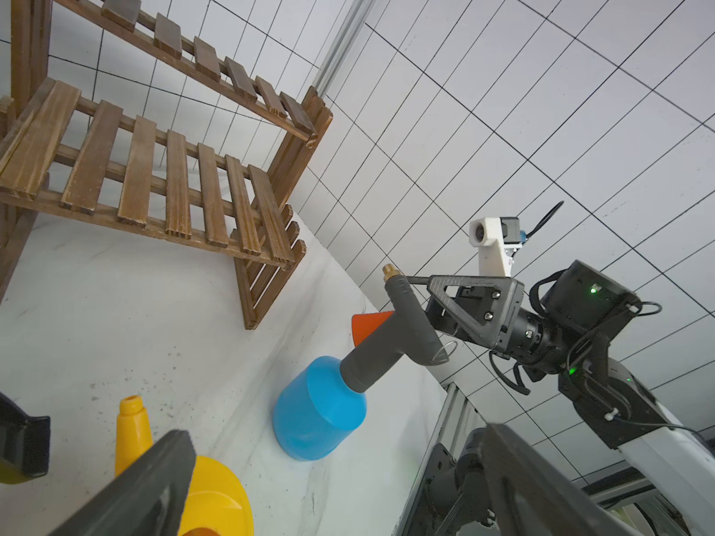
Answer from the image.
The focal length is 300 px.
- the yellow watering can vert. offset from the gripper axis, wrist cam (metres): 0.138 down
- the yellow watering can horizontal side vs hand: left
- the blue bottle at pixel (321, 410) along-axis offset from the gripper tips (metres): 0.170
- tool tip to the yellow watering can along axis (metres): 0.046
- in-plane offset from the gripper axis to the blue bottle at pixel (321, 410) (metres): 0.002 left, 0.195 down
